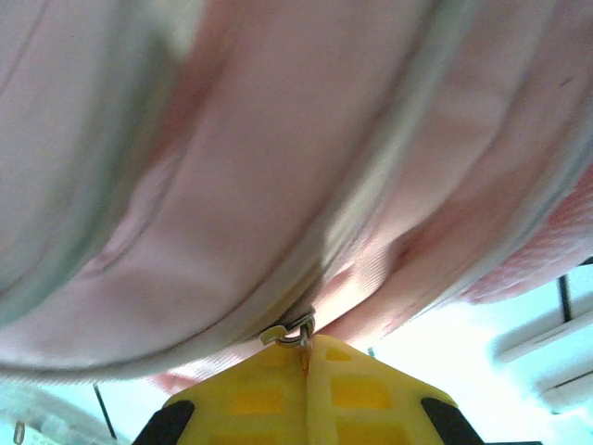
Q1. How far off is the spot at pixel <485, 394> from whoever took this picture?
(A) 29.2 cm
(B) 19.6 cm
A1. (B) 19.6 cm

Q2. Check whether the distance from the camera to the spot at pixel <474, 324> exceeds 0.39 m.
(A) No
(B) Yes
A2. (A) No

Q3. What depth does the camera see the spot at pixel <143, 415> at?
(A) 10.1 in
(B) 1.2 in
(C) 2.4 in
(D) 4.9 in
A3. (A) 10.1 in

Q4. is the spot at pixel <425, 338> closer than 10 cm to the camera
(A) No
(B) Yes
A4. (A) No

